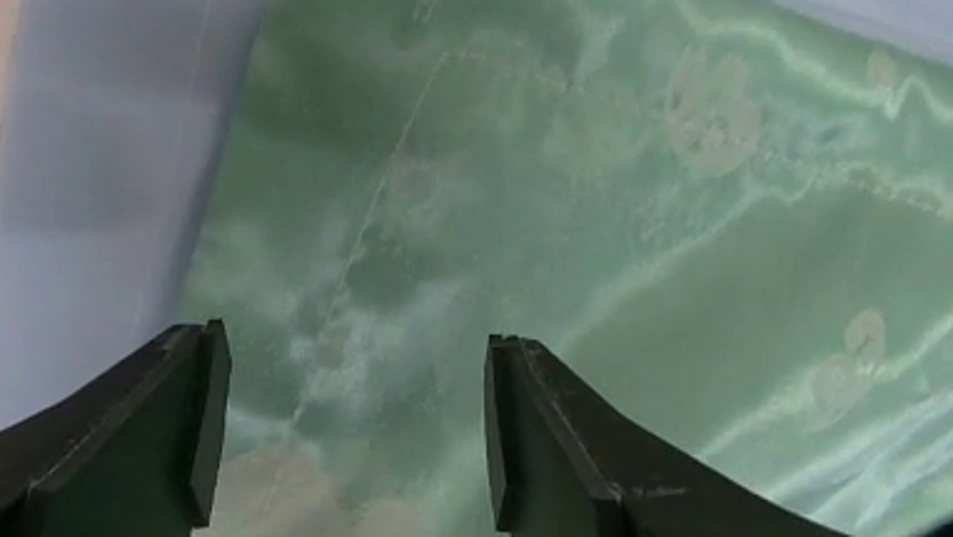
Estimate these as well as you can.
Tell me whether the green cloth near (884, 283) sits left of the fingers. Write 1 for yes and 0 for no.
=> 0
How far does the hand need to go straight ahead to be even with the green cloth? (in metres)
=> 0.049 m
